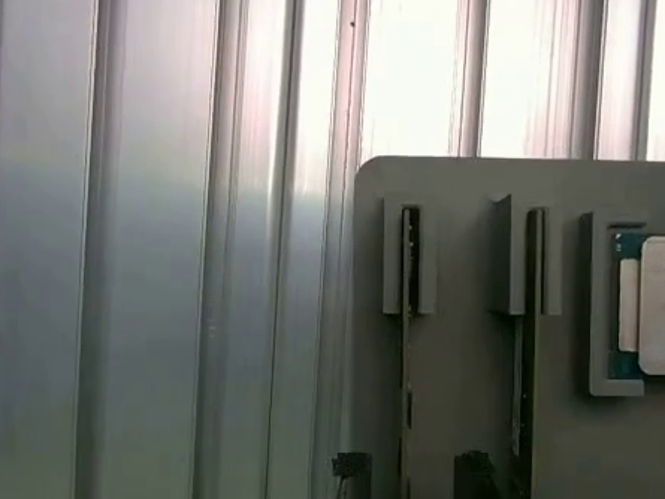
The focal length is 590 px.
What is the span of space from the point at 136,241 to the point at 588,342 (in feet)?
0.488

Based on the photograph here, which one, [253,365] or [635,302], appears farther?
[253,365]

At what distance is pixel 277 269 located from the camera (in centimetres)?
19.7

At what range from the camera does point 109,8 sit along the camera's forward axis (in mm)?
207

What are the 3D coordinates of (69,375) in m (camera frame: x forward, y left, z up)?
(0.199, 0.086, -0.042)

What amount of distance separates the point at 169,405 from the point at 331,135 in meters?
0.104

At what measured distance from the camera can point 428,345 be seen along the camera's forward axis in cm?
18.5

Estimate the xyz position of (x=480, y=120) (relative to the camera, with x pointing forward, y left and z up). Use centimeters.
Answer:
(19.5, -4.9, 4.3)

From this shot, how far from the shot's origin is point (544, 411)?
0.181 meters

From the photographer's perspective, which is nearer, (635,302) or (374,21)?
(635,302)

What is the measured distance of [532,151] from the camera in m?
0.193

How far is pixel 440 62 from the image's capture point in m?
0.198

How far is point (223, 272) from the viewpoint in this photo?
0.198m

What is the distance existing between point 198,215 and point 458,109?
3.66 inches

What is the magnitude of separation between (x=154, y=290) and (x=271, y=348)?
0.140ft

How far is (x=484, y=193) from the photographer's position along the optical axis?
188mm

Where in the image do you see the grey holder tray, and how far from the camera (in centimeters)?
[475,181], 18.8 centimeters
